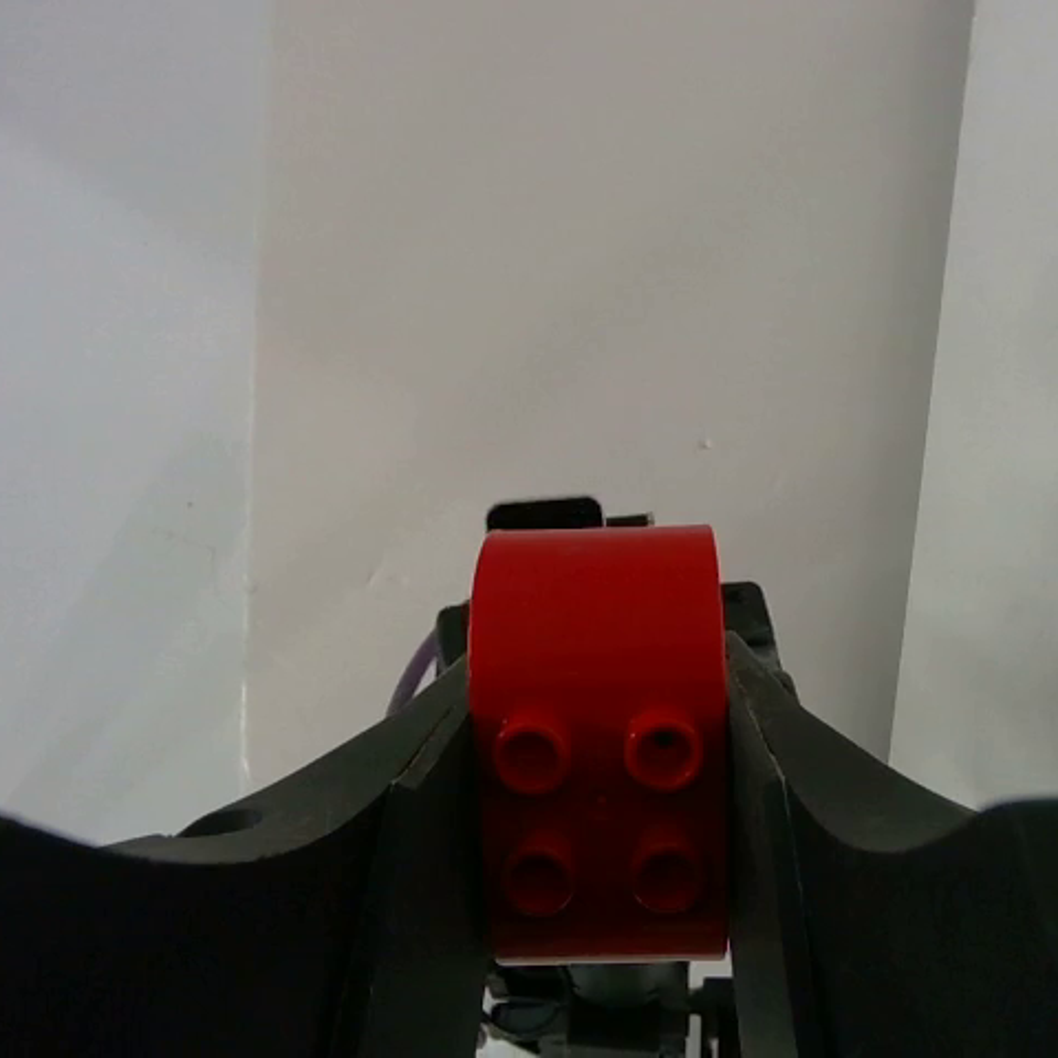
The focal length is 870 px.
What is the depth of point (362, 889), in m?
0.07
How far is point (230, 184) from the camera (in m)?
0.72
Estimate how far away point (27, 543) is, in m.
0.77
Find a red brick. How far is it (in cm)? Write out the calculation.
Position in the image: (600, 664)
Opposite edges: (593, 528), (606, 959)
Size in the image = √((606 - 593)² + (959 - 528)²) = 431 px
Real size ≈ 5.7 cm
Distance from the camera = focal length × real size / size in the image = 870 × 5.7 / 431 = 11.5 cm
